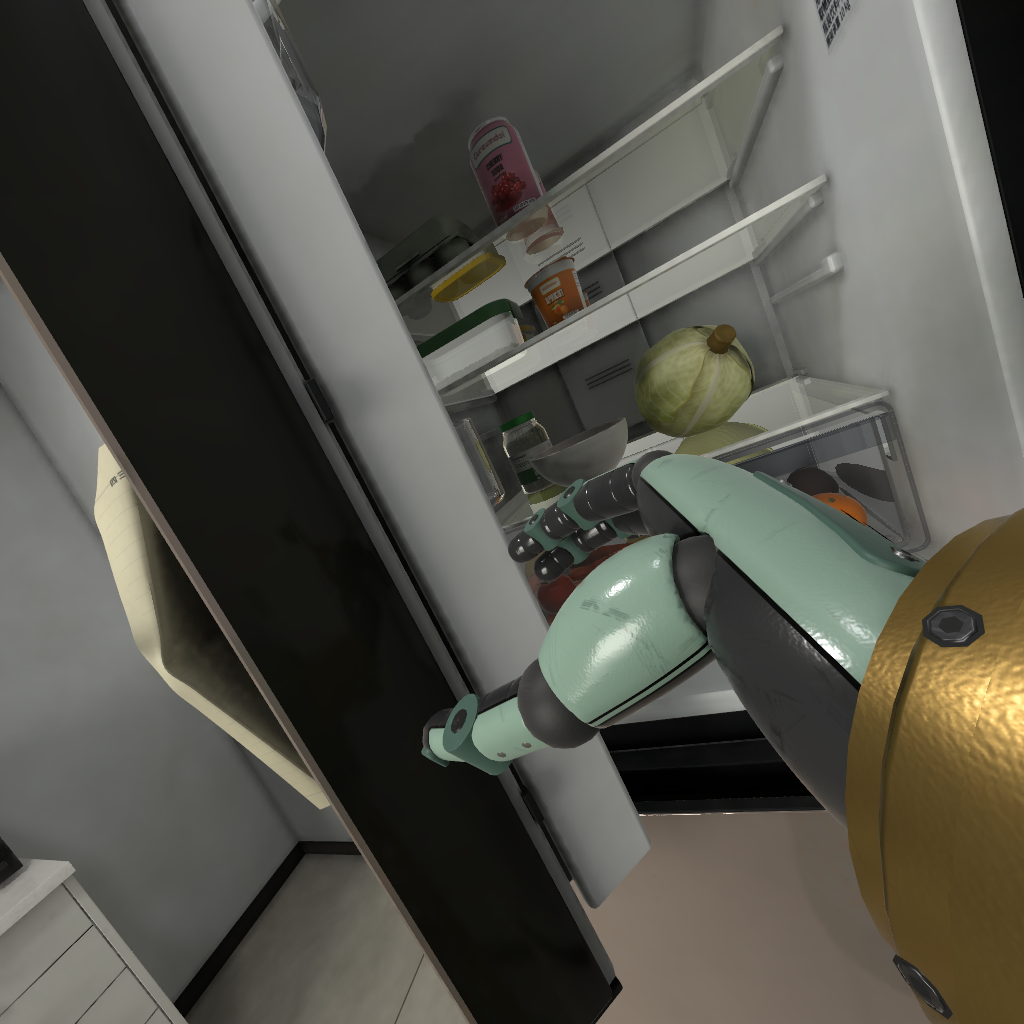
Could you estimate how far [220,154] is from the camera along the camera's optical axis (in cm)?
19.7

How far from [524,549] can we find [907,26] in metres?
0.370

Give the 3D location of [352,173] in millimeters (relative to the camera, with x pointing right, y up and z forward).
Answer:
(-202, 430, 555)

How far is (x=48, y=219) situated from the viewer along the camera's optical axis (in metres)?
0.162

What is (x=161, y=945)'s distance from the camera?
5.184 ft

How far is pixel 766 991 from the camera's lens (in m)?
0.400

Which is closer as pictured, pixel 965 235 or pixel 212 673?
pixel 212 673

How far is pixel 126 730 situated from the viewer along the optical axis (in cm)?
168.4

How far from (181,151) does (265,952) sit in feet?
8.203

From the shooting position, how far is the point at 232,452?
0.608 ft

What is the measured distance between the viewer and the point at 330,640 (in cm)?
19.9

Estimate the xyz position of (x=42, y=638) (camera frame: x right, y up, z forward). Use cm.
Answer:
(-168.8, -45.5, 157.1)

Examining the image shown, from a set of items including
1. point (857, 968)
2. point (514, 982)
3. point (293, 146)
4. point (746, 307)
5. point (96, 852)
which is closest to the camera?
point (293, 146)

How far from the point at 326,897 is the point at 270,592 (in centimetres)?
231.9

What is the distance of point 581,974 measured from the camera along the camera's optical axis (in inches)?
9.86

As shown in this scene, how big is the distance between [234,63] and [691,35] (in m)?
0.694

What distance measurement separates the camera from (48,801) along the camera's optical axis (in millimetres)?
1462

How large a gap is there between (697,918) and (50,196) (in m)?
0.642

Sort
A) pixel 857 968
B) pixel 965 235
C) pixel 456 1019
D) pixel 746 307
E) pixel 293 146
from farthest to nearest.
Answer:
pixel 456 1019
pixel 746 307
pixel 857 968
pixel 965 235
pixel 293 146

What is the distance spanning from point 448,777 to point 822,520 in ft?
0.717

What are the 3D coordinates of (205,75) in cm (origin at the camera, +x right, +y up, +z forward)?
(-13.8, 19.6, 19.6)

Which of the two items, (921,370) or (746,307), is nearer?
(921,370)

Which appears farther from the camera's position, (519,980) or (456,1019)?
(456,1019)
